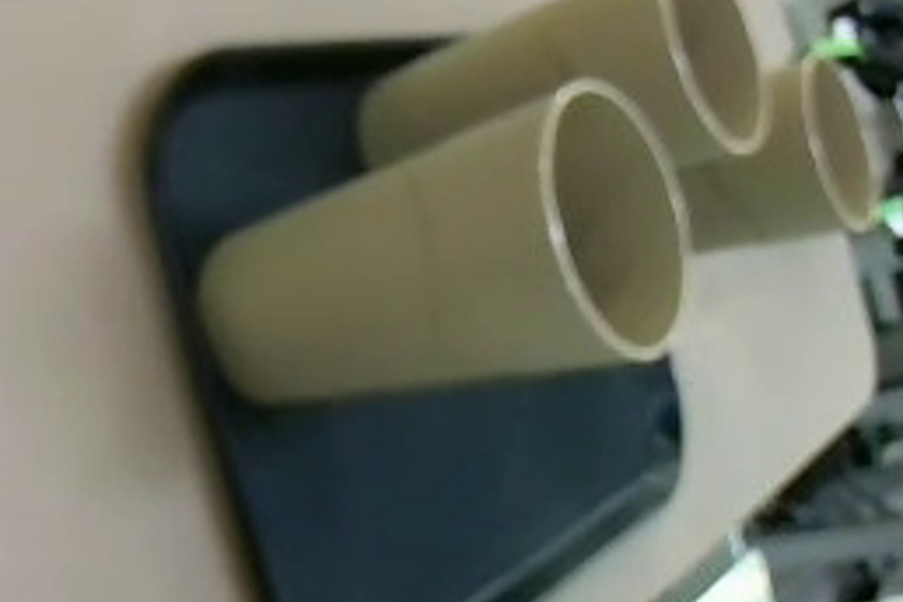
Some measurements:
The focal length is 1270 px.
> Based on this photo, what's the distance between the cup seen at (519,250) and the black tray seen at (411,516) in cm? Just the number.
19.6
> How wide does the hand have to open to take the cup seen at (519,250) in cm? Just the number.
7.1
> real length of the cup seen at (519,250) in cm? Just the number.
16.9
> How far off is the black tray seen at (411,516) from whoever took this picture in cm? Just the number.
52.2
